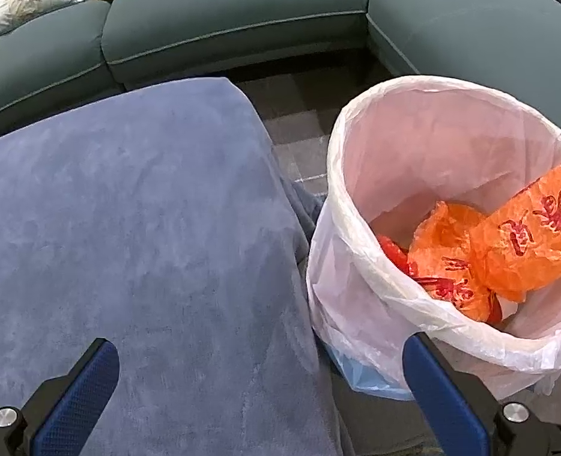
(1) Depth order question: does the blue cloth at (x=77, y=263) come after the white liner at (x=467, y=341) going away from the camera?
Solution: Yes
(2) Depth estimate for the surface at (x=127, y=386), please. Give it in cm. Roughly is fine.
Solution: About 24 centimetres
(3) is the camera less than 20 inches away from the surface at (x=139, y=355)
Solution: Yes
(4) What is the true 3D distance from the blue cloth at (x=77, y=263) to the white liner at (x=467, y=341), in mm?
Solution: About 311 millimetres
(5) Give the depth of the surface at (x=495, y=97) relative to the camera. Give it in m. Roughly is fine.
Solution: About 0.28 metres
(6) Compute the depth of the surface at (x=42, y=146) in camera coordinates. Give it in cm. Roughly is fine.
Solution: About 40 centimetres
